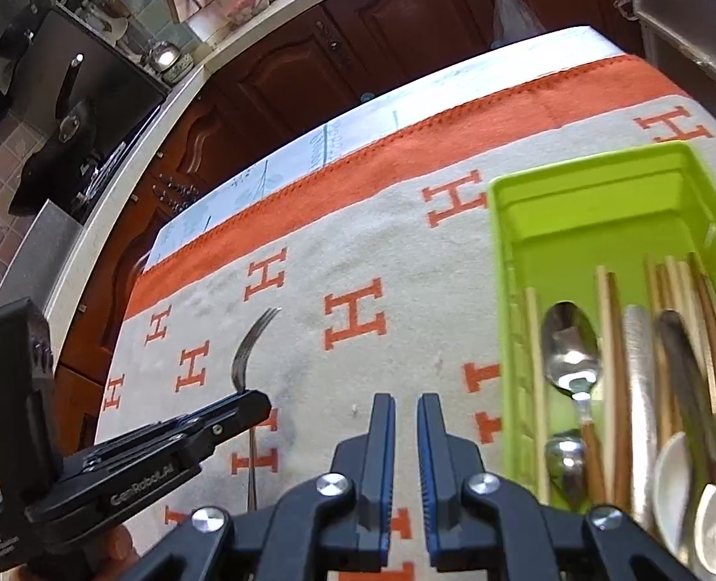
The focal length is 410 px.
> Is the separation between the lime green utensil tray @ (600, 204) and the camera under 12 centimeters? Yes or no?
No
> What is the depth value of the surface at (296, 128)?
~105.9 centimeters
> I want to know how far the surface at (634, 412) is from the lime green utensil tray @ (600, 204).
~11.5 centimeters
